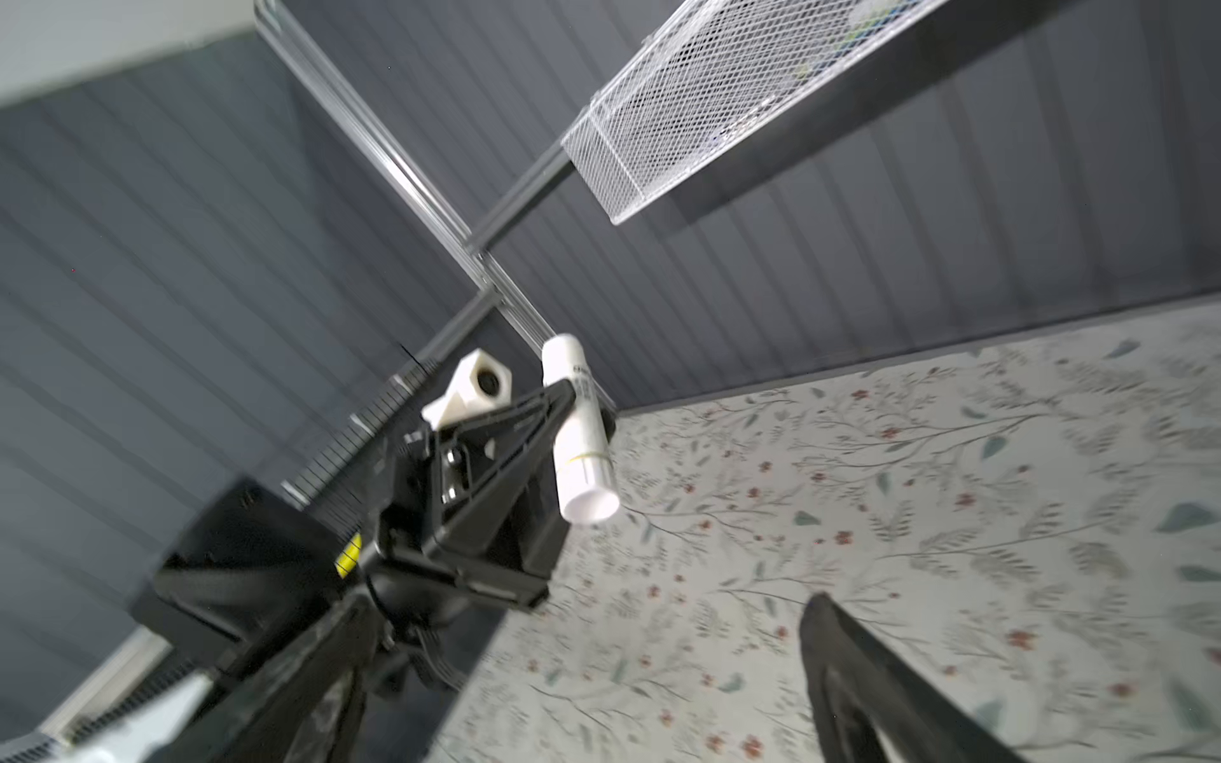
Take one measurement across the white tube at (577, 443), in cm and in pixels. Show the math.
Actual span ≈ 9.4 cm
Endpoints: (557, 334), (593, 523)
Span in the image = sqrt((593 - 557)^2 + (523 - 334)^2) = 192 px
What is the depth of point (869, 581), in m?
0.395
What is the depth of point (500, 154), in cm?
69.8
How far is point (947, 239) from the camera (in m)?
0.466
